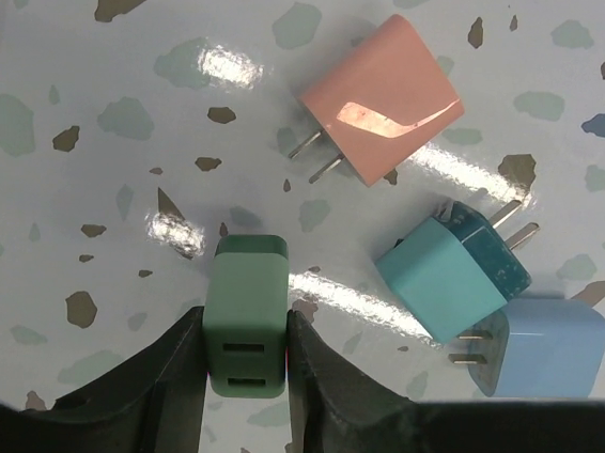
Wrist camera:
Q: Looking at this frame, how far are the fingertips from the teal charger at pixel (439,286), in mm? Number only.
A: 76
Q: Robot self-check: advance 100 mm in gripper direction; still short of the salmon-pink charger at pixel (383,99)?
A: No
Q: How far are the fingers' ends from the pale blue charger at pixel (546,345), in mm? Number only.
A: 125
Q: Straight-line distance, gripper fingertips to the dark green charger at pixel (247,292), in mm? Number only.
A: 19
Q: Does the end effector need a leftward or rightward shift to align with the salmon-pink charger at pixel (383,99)?
A: right
